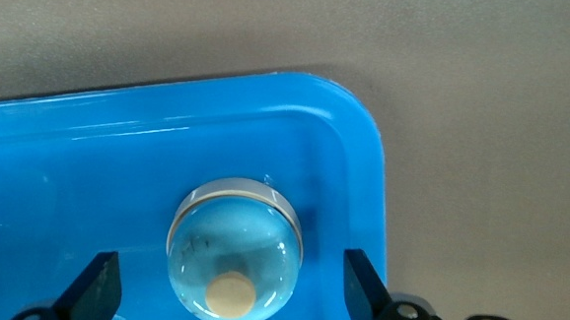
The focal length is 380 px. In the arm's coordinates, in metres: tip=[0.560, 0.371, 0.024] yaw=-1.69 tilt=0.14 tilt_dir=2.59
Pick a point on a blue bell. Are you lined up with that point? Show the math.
Blue bell: pixel (233, 250)
Going straight down, the gripper lands at: (231, 257)
Error right in the image ≈ 0.002 m
Error up in the image ≈ 0.010 m
Image right, in the arm's axes = (cos(yaw), sin(yaw)) = (cos(-1.69), sin(-1.69)) = (-0.119, -0.993)
Image up, in the arm's axes = (-sin(yaw), cos(yaw)) = (0.993, -0.119)
Move = error right × image right + error up × image up = 0.002 × (-0.119, -0.993) + 0.010 × (0.993, -0.119) = (0.010, -0.003) m
Goal = tip + move = (0.560, 0.371) + (0.010, -0.003) = (0.570, 0.368) m
Length of the move = √(0.010² + (-0.003)²) = 0.010 m
Lined up (within 0.02 m)? 0.010 < 0.02, so yes
